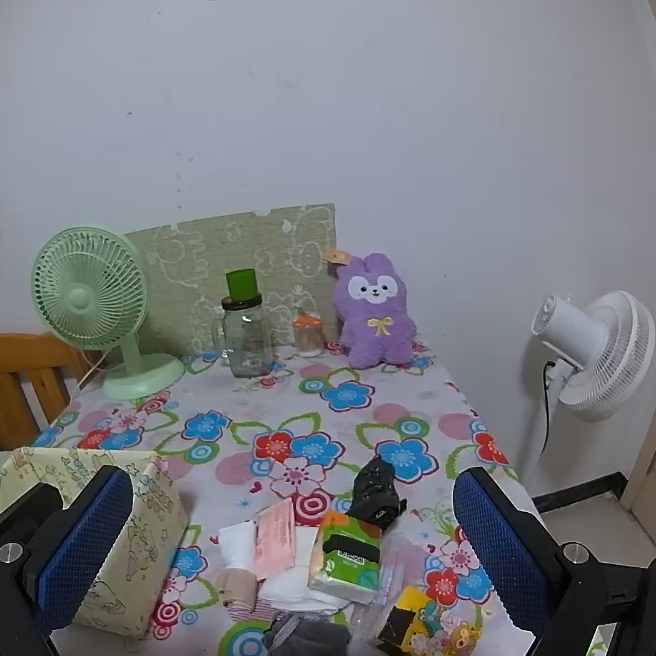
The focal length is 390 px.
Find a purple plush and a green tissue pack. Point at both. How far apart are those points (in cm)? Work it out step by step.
Purple plush: pixel (374, 312), depth ≈ 64.8 cm
Green tissue pack: pixel (345, 554), depth ≈ 26.0 cm
Offset across the image ≈ 24.8 cm
Depth offset = 64.8 - 26.0 = 38.8 cm
Total distance = sqrt(offset across the image^2 + depth offset^2) = sqrt(24.8^2 + 38.8^2) = 46.0 cm
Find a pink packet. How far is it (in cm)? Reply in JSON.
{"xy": [277, 534], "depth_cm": 32.5}
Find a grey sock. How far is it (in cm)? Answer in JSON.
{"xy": [309, 650], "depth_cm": 20.8}
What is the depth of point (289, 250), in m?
0.73
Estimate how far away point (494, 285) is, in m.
0.74
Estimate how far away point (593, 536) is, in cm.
88.6
